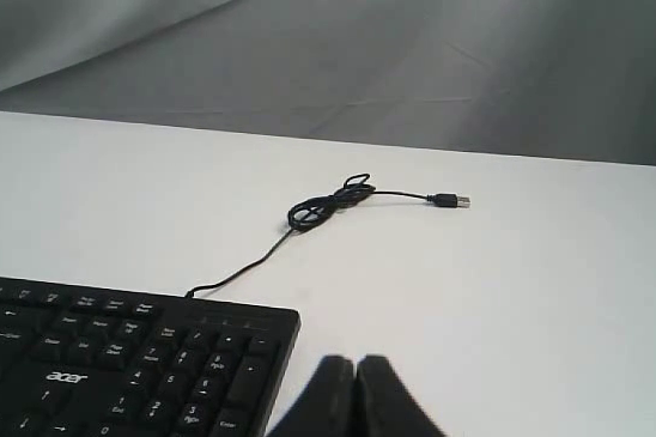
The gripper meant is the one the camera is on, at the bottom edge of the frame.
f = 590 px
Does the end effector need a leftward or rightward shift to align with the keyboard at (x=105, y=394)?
Left.
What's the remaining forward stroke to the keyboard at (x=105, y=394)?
165 millimeters.
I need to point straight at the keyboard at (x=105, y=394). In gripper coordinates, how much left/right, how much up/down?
Left 124 millimeters / down 97 millimeters.
